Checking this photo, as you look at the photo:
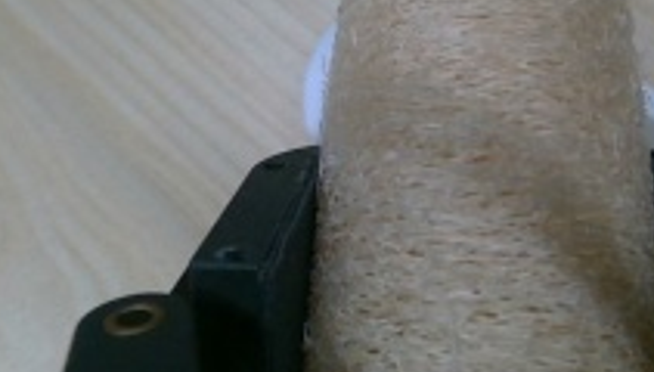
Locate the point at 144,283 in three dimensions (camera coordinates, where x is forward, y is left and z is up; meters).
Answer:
(0.160, 0.040, -0.022)

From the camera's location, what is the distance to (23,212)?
0.558ft

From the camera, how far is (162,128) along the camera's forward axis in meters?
0.17

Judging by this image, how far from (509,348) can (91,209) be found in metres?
0.13

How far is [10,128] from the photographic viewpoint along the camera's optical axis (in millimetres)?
179

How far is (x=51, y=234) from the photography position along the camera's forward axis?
16.7cm

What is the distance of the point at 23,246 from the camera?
0.17 metres

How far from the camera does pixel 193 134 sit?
17.2 centimetres

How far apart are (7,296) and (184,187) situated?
45 mm

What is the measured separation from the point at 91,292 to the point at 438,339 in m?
0.12

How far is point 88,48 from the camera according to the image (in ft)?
0.61

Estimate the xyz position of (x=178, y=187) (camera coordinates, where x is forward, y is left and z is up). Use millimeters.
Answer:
(168, 35, 0)

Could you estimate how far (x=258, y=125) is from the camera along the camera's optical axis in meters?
0.17

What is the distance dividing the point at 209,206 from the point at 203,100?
0.03 metres

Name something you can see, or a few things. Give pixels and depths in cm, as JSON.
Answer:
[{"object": "tan loofah roll", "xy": [488, 243], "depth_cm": 6.5}]
